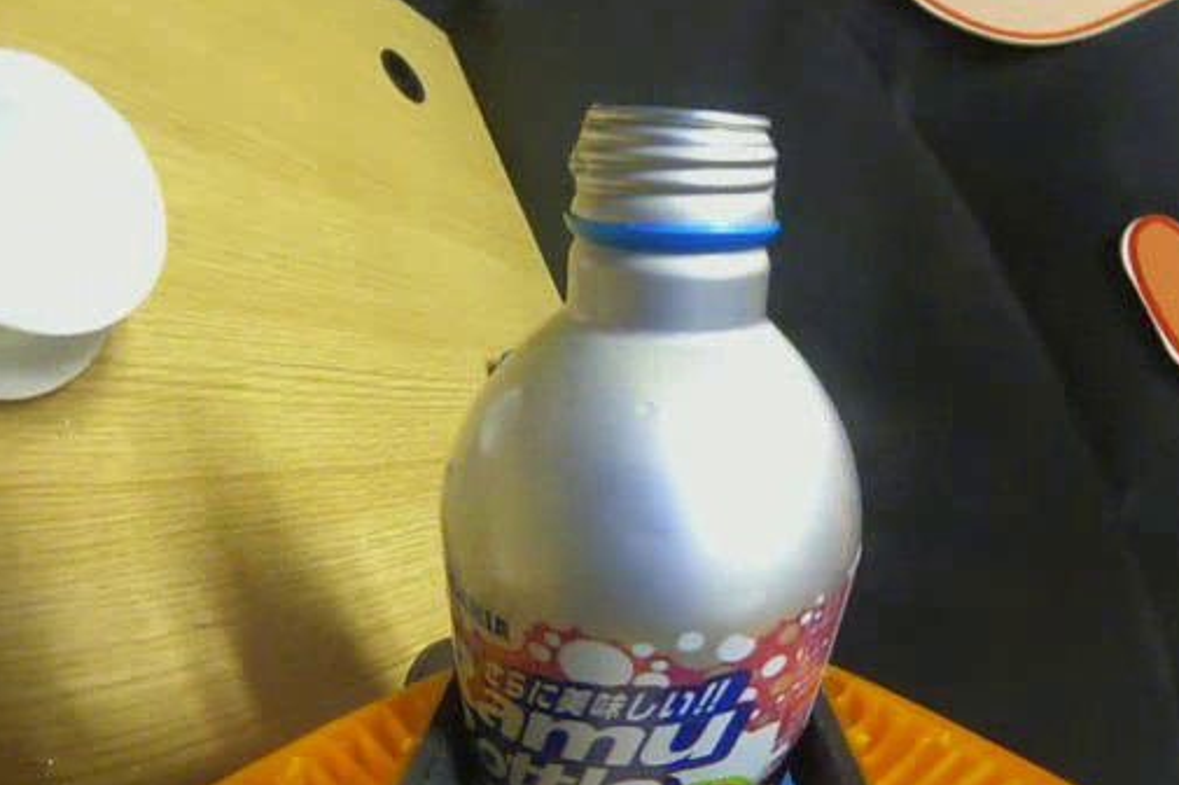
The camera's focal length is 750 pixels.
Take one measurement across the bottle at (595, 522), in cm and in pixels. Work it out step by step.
Actual span ≈ 5.7 cm
Edges: (442, 522), (860, 522)
Apparent span = 860 - 442 = 418 px
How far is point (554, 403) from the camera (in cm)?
9.3
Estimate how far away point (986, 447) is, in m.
0.41
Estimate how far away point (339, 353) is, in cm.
33.4
